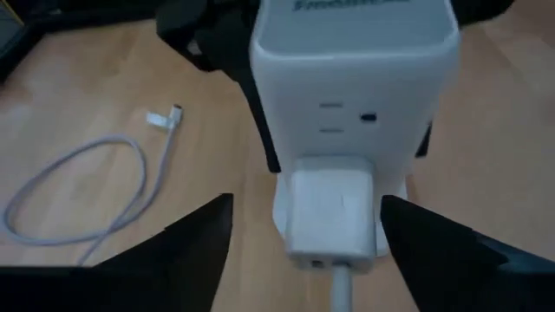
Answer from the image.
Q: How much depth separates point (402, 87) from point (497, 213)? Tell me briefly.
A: Around 0.122 meters, I think.
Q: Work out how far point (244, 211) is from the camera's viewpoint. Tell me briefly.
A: That's 0.227 meters.
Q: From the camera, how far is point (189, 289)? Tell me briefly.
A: 0.068 meters, roughly.
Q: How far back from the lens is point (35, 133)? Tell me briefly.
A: It's about 0.313 meters away.
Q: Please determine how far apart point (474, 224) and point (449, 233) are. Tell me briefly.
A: Around 0.165 meters, point to point.
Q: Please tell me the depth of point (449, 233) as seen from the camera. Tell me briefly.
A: 0.071 meters, roughly.
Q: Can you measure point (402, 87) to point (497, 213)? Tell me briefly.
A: Close to 0.185 meters.
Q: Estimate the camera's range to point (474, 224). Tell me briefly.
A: 0.201 meters, roughly.
